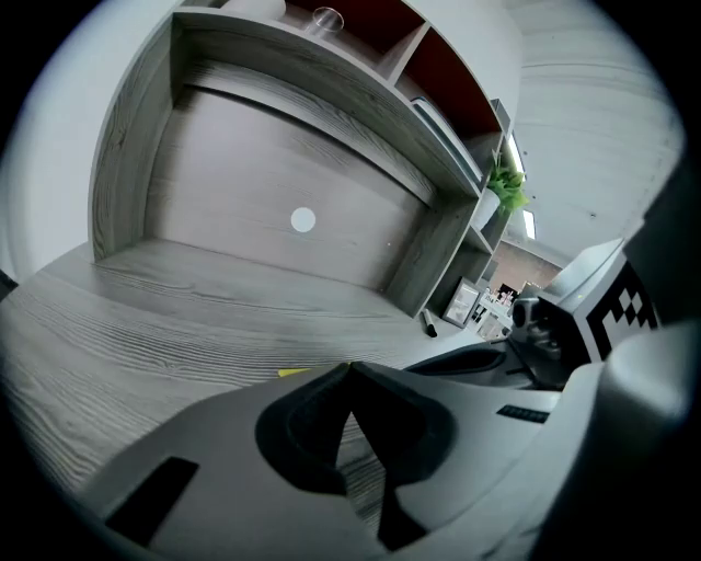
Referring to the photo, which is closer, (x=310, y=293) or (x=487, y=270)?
(x=310, y=293)

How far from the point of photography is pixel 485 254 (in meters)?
0.465

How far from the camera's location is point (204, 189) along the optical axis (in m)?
0.210

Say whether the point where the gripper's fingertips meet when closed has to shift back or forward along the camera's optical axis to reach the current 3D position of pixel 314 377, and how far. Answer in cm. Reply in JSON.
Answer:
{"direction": "back", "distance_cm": 2.6}

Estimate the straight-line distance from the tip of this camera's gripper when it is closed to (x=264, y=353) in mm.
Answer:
102

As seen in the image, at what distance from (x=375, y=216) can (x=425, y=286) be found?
209mm

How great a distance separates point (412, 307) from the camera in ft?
1.318

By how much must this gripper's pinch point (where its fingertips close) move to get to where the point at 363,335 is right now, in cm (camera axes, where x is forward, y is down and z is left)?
(13.6, 3.7, -1.5)

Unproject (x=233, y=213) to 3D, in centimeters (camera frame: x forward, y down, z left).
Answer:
(25.2, -11.6, 20.6)

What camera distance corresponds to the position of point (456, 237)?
1.106 ft

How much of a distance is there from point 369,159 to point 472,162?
0.199 m

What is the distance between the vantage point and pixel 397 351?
243 mm

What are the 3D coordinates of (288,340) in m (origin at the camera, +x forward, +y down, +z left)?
(0.177, 0.073, 0.069)

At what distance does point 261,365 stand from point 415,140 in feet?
1.280

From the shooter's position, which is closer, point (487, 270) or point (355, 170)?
point (355, 170)

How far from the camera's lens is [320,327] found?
22.3cm

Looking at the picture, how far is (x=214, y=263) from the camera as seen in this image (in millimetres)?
235

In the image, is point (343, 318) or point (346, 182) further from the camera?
point (346, 182)

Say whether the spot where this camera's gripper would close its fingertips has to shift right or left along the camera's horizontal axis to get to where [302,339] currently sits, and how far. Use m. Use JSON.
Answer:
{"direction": "left", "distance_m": 0.063}

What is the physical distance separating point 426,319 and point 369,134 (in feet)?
1.465

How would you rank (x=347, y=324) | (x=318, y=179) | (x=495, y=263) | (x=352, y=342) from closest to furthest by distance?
(x=352, y=342) → (x=347, y=324) → (x=318, y=179) → (x=495, y=263)

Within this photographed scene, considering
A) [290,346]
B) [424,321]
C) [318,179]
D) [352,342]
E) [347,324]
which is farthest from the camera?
[424,321]

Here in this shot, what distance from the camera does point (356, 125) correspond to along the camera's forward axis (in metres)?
0.240

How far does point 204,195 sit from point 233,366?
28.2 centimetres

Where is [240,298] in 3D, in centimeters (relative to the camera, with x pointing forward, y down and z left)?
(19.9, 2.9, 14.6)

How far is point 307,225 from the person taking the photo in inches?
12.66

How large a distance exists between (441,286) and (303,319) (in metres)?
0.555
